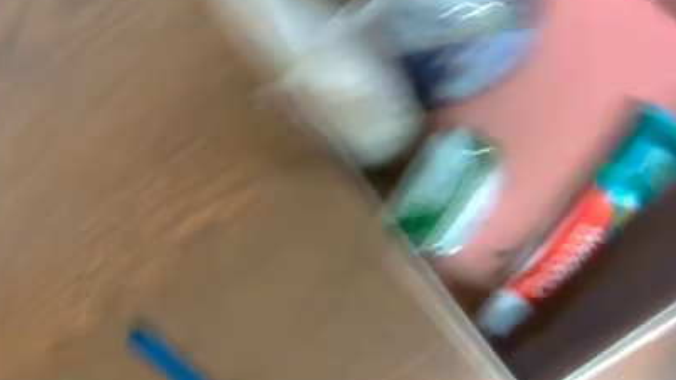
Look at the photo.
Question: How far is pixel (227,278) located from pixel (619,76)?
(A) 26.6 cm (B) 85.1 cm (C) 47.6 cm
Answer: A

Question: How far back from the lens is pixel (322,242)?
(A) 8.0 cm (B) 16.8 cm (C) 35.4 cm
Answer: C

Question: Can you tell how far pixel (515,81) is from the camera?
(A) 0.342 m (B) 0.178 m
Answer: A

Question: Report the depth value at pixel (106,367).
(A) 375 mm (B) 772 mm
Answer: A

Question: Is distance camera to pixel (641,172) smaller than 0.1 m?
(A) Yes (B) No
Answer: B

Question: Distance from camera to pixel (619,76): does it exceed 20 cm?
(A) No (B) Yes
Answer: B

